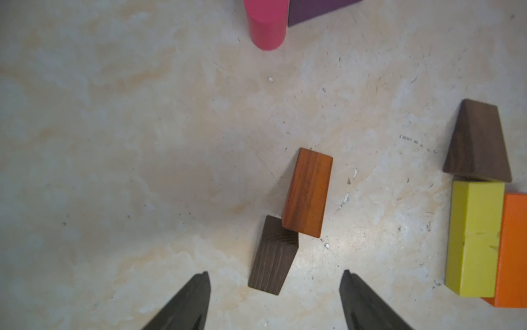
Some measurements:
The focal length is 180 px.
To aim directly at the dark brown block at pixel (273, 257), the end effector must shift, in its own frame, down.
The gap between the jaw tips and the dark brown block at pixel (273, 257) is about 5 centimeters.
